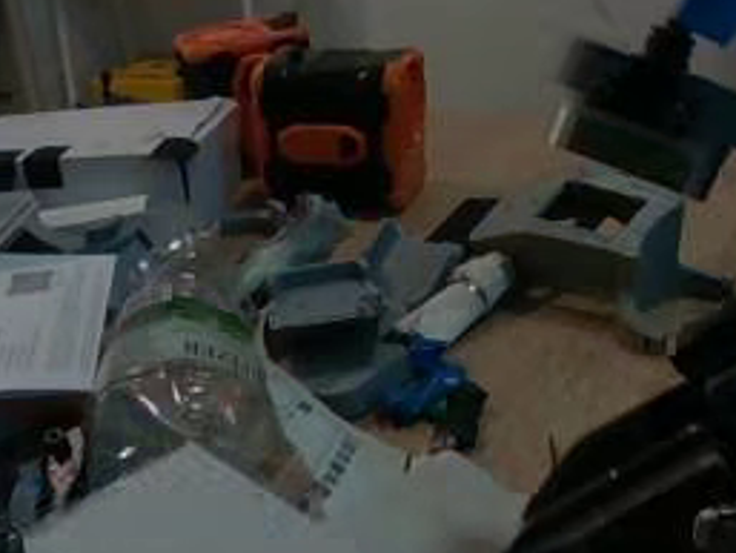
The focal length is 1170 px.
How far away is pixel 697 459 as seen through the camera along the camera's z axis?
0.269 m

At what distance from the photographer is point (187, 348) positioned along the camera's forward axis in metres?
0.407

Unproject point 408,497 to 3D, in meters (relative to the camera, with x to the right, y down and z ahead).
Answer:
(0.013, 0.069, 0.366)

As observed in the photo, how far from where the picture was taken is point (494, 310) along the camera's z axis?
0.527 m

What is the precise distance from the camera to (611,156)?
27.7cm

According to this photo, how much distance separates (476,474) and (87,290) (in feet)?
0.592

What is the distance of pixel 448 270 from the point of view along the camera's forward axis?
536mm

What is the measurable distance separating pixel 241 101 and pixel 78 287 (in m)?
0.259

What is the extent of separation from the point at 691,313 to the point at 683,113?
24.7 centimetres

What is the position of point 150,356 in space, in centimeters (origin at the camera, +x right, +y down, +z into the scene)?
(-7.6, 2.7, 40.2)

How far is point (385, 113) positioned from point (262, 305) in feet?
0.514

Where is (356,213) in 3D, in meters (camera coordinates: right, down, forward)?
(-0.007, -0.035, 0.655)

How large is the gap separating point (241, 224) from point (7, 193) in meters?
0.128

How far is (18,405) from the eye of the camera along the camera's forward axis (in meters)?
0.404

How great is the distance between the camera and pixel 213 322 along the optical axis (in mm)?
425

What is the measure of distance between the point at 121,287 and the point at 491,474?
0.160m

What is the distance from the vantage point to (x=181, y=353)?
404 millimetres

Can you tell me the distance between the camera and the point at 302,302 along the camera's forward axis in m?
0.512
